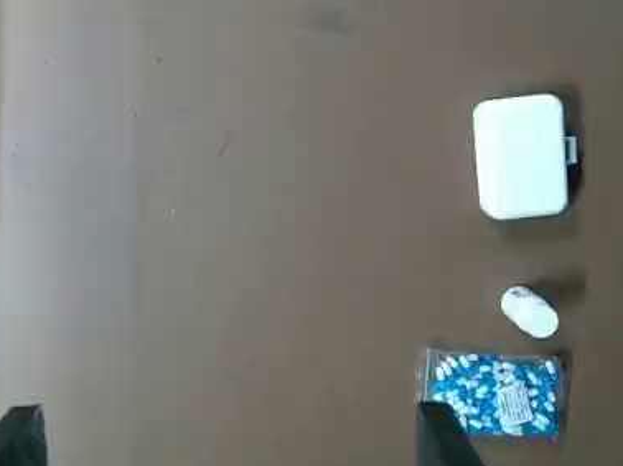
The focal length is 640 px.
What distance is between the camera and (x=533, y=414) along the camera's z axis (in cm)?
64.8

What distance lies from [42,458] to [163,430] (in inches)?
20.24

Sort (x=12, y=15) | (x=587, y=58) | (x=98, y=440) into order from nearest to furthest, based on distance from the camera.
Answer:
(x=12, y=15)
(x=587, y=58)
(x=98, y=440)

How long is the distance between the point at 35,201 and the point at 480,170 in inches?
16.27

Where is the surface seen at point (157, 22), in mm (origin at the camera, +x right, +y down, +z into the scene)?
(-140, -191, 557)

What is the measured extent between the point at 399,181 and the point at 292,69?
0.473 feet

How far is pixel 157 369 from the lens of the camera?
24.44 inches

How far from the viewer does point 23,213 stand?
583 millimetres

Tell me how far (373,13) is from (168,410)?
16.73 inches

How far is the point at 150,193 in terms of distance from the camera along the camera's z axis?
23.13 inches

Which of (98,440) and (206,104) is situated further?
(98,440)

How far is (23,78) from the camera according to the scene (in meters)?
0.558

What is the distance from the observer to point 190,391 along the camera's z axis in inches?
24.70

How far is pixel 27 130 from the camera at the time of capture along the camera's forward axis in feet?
1.864

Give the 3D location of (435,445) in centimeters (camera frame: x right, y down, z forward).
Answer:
(2.3, 4.0, 12.4)

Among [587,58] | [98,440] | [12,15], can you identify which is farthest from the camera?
[98,440]

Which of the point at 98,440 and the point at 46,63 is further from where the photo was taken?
the point at 98,440

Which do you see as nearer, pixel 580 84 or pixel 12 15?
pixel 12 15

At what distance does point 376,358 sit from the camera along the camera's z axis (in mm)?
634

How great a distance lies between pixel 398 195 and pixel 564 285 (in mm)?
185

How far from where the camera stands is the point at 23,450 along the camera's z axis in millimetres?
128

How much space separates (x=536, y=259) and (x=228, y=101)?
1.077 feet

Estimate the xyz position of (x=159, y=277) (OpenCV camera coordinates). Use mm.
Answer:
(-145, 42, 604)
